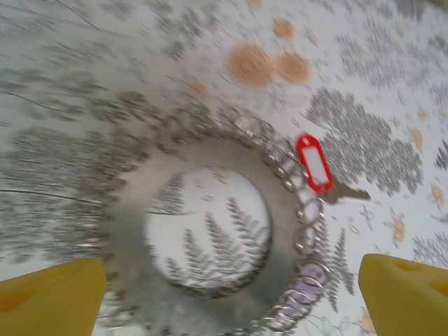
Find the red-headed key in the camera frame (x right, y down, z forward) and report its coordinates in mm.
(71, -5, 222)
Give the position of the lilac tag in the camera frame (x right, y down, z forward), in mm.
(54, 92, 194)
